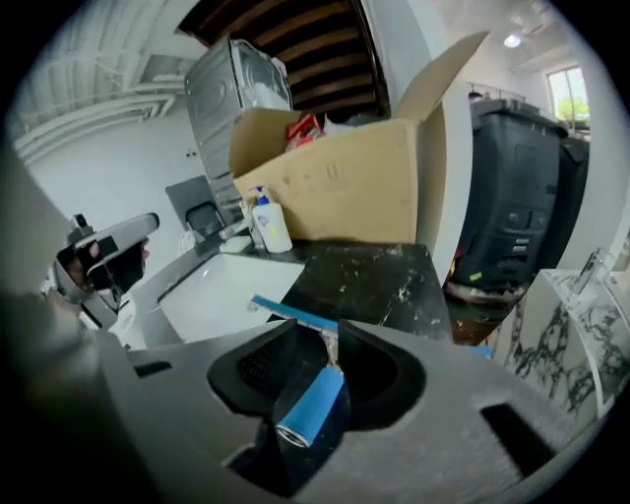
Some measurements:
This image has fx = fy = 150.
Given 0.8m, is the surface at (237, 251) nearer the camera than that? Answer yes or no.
yes
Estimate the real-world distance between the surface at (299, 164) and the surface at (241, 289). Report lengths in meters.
As the crow flies, the surface at (299, 164) to the surface at (241, 289) is 0.327m.
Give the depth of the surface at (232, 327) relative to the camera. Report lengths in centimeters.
The surface at (232, 327) sits 24.3cm from the camera.
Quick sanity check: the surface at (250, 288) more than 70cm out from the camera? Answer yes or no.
no
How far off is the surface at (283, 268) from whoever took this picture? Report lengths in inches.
The estimated depth of the surface at (283, 268) from the camera is 14.7in.
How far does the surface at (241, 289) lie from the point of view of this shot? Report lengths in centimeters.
Seen from the camera, the surface at (241, 289) lies at a depth of 33.5cm.
